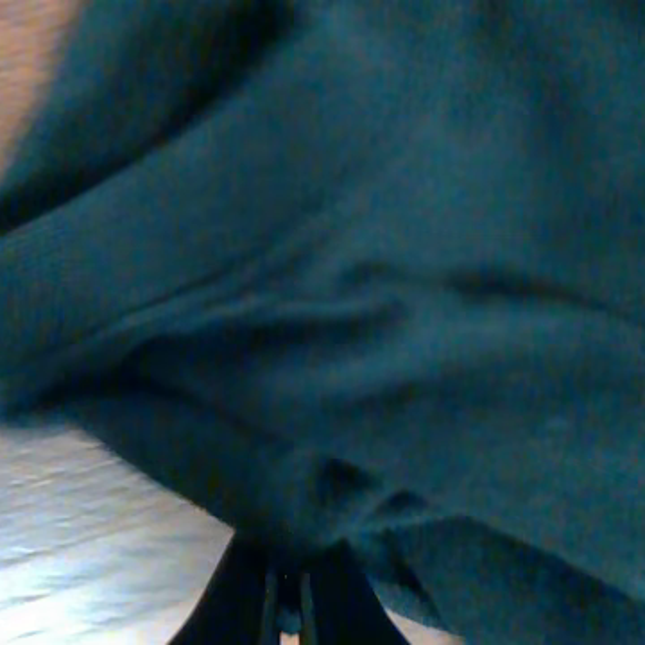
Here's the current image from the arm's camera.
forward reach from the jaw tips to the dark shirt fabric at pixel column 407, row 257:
0.019 meters
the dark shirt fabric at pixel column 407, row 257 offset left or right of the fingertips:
0.019 meters to the right
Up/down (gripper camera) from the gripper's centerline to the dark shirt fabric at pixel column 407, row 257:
Up
